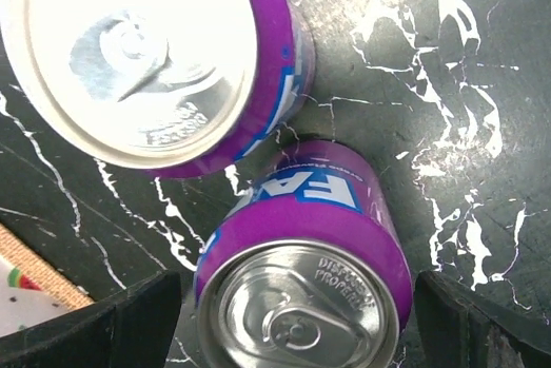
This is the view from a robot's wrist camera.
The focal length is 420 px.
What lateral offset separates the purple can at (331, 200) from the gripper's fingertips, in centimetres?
Right 1.1cm
